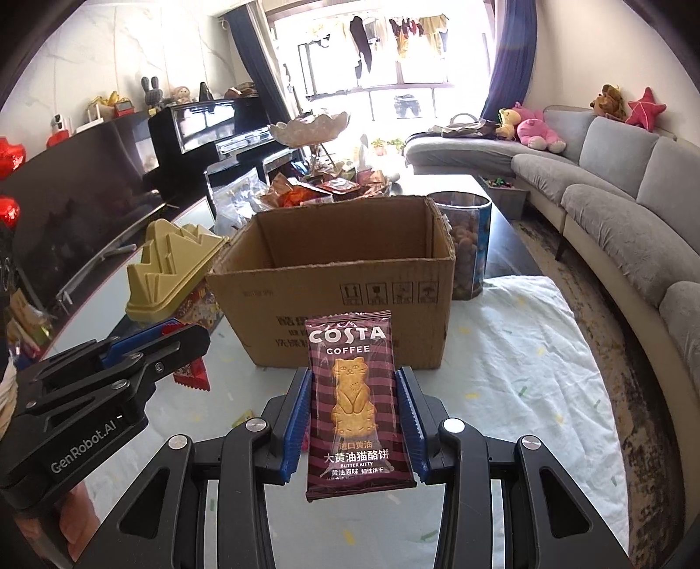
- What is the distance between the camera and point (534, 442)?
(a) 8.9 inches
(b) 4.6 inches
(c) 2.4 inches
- (c)
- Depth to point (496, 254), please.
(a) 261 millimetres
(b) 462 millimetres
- (b)
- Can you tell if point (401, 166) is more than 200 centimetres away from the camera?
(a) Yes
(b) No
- (a)
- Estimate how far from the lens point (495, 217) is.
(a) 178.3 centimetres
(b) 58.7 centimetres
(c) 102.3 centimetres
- (b)
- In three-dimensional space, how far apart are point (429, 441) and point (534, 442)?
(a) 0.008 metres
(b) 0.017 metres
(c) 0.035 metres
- (c)
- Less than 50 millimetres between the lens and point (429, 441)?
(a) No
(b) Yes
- (a)
